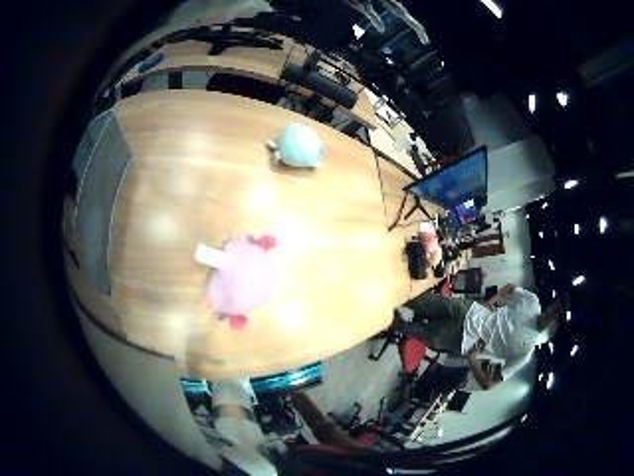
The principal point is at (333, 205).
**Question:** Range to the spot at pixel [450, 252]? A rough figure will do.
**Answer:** 36 inches

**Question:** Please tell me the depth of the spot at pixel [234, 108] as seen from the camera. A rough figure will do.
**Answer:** 13 inches

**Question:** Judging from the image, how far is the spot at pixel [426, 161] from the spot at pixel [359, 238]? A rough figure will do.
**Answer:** 53 inches

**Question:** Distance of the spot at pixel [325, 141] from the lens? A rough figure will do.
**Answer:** 19 inches

